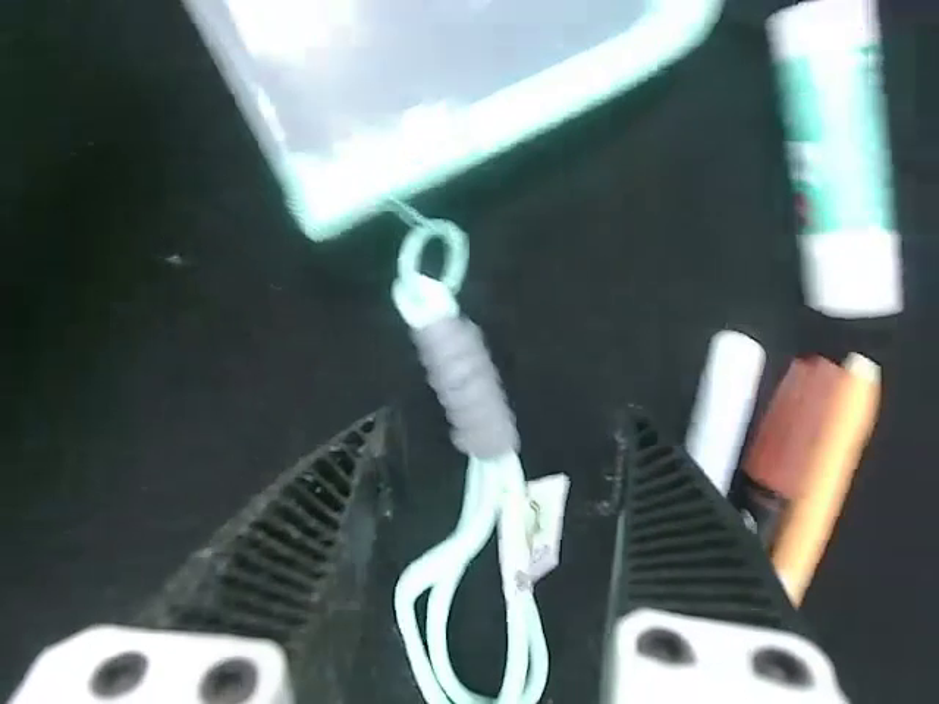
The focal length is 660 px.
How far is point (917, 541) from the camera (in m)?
0.20
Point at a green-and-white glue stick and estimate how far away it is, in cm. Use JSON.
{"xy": [839, 163], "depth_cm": 16.8}
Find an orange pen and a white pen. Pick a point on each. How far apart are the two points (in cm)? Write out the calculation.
Orange pen: at (834, 465), depth ≈ 18.5 cm
White pen: at (722, 390), depth ≈ 18.1 cm
Offset in the image plane ≈ 3.8 cm
Depth offset = 18.5 - 18.1 = 0.4 cm
Distance = √(offset in the image plane² + depth offset²) = √(3.8² + 0.4²) = 3.8 cm
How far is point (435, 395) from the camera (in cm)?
17.5
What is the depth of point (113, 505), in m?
0.17
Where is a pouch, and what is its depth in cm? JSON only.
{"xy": [439, 75], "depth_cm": 16.1}
